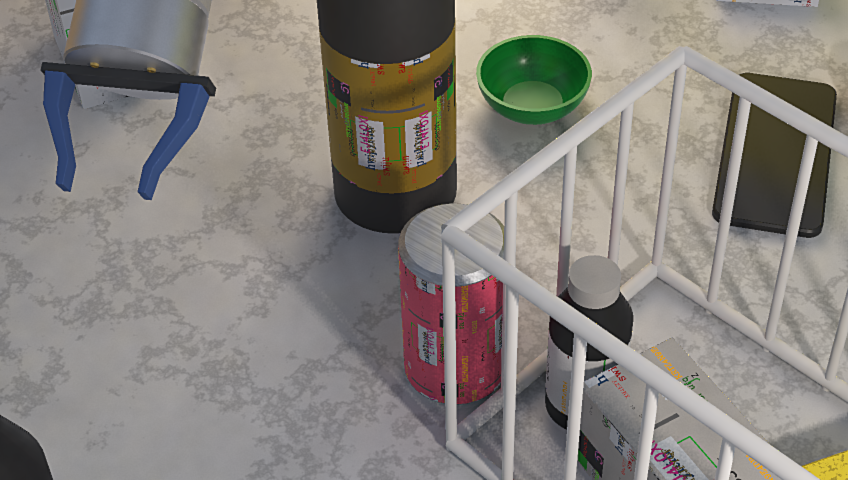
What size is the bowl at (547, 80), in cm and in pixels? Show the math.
True size ≈ 8.3 cm
Endpoints: (477, 80), (590, 80)
Apparent size = 590 - 477 = 113 px
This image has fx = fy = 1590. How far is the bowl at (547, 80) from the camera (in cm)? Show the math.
Distance = focal length × true size / apparent size = 1590 × 8.3 / 113 = 116.8 cm
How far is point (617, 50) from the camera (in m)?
1.23
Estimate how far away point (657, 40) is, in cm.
124.0
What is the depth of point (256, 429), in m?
0.99
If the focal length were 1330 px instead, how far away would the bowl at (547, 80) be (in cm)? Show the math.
Distance = focal length × true size / apparent size = 1330 × 8.3 / 113 = 97.7 cm
